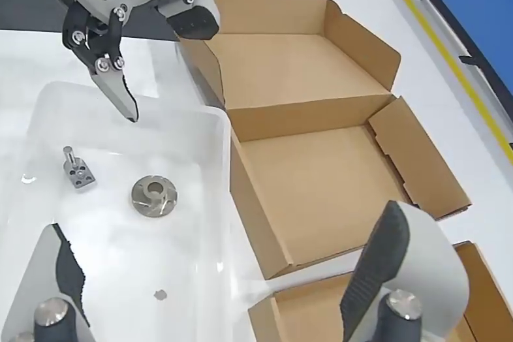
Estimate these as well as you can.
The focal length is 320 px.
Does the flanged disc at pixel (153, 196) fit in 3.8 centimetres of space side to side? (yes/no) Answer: No
